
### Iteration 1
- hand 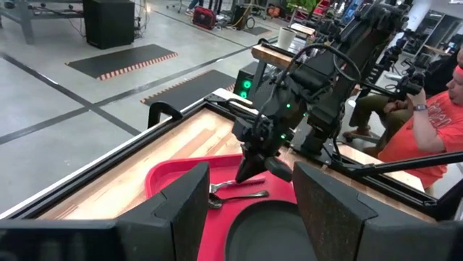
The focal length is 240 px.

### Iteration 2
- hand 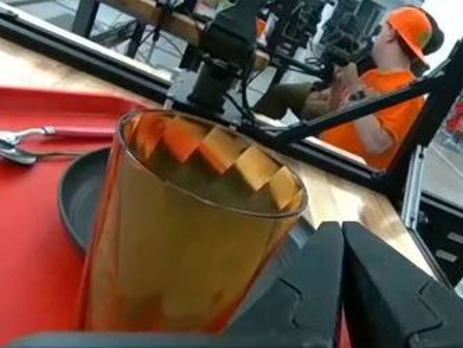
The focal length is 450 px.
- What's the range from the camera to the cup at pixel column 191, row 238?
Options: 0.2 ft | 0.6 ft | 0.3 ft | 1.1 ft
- 0.6 ft
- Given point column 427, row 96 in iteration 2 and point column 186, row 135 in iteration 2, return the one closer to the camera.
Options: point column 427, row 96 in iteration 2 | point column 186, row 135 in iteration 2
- point column 186, row 135 in iteration 2
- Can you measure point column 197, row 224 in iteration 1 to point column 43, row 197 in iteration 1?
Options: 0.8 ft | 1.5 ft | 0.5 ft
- 1.5 ft
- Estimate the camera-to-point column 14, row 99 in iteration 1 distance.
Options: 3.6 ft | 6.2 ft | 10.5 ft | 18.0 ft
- 6.2 ft
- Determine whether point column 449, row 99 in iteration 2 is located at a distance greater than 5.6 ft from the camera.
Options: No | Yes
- No
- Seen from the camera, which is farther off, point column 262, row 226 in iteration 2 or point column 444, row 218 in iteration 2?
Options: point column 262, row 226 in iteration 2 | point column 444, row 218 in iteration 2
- point column 444, row 218 in iteration 2
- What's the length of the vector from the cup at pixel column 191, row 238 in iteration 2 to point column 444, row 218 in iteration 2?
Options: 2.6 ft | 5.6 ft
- 2.6 ft
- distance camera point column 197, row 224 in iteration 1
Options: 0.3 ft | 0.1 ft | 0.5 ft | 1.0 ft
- 0.3 ft
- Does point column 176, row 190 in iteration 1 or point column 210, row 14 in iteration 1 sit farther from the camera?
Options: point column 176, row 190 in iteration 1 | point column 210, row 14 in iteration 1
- point column 210, row 14 in iteration 1
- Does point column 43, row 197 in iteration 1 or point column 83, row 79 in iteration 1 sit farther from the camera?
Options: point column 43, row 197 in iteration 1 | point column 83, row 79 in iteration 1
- point column 83, row 79 in iteration 1
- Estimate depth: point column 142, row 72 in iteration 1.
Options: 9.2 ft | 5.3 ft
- 9.2 ft
